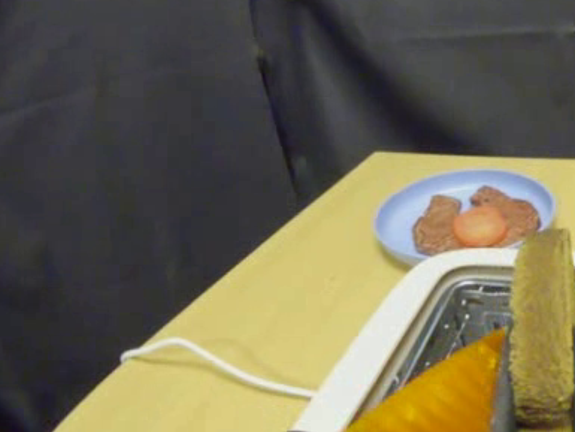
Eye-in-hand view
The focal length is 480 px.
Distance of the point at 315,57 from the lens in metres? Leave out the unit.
0.826
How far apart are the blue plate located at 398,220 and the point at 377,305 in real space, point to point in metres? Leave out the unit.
0.160
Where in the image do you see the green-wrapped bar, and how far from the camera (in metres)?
Can't see any green-wrapped bar
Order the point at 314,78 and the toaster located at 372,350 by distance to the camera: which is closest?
toaster located at 372,350
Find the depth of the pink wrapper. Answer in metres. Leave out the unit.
Not in view
